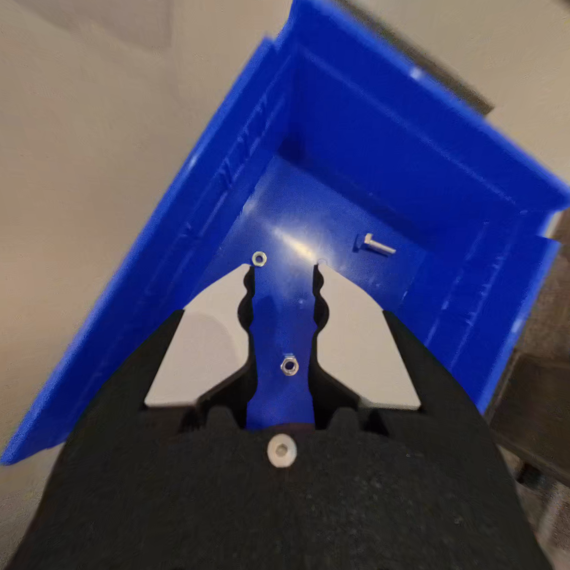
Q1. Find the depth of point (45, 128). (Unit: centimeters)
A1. 20.3 centimeters

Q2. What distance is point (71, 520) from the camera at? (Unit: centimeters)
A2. 4.3 centimeters

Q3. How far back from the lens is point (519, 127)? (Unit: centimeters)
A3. 27.0 centimeters

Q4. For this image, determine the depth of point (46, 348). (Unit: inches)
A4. 7.9 inches

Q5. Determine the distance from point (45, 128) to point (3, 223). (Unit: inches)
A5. 3.4 inches

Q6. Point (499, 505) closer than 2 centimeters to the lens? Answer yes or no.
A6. No

